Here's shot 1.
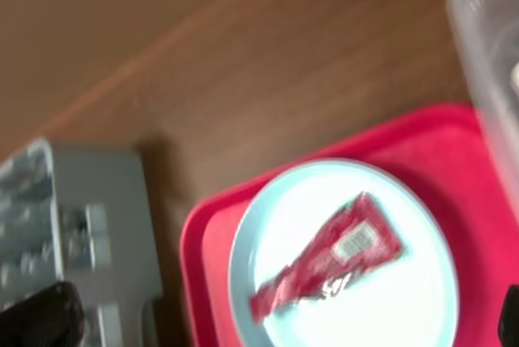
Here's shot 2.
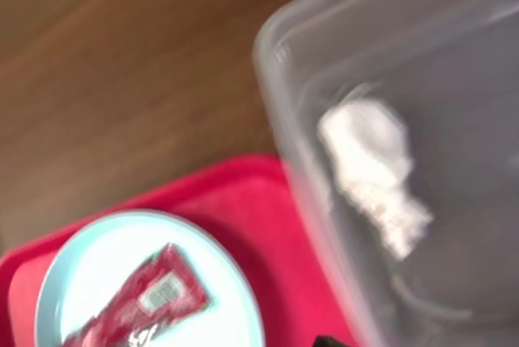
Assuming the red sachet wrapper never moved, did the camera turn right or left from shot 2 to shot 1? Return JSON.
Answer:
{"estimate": "left"}
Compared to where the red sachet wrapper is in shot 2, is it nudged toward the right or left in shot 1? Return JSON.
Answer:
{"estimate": "right"}
